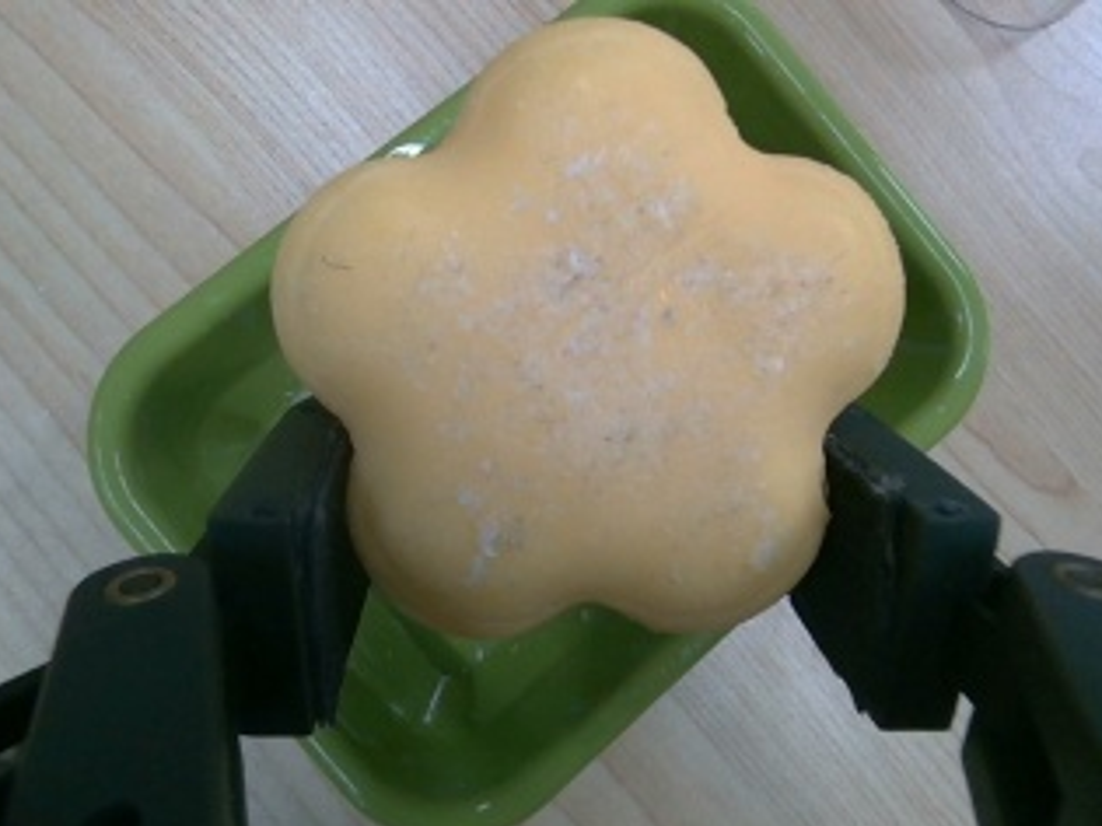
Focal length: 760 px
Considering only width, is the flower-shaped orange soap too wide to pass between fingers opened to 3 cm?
yes
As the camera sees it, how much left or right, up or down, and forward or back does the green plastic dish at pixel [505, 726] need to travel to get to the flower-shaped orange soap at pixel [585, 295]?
0.9 cm to the right, 5.9 cm up, 5.0 cm back
